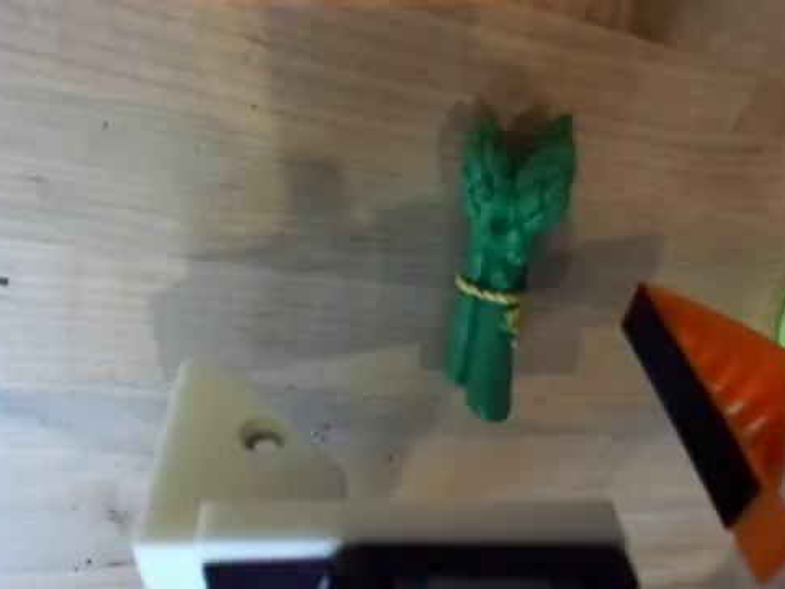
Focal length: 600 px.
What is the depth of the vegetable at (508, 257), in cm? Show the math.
Physical span ~ 9.1 cm
Edge pixels: (493, 421), (520, 145)
Span in the image = sqrt((520 - 493)**2 + (421 - 145)**2) = 277 px
Distance = focal length * physical span / span in the image = 600 * 9.1 / 277 = 19.7 cm
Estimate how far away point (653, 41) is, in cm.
18.5
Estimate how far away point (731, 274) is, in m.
0.234
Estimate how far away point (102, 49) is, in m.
0.150
